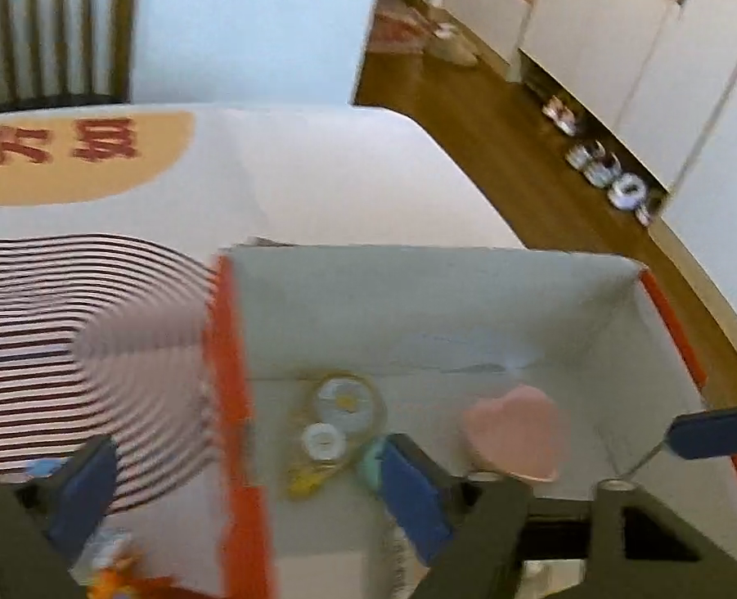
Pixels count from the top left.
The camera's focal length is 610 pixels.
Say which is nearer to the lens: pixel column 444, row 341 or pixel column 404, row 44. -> pixel column 444, row 341
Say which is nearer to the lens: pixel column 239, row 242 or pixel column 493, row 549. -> pixel column 493, row 549
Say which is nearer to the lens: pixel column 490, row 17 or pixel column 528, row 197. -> pixel column 528, row 197
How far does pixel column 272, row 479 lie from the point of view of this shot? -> 330mm
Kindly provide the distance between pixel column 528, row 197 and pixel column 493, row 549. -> 2075mm
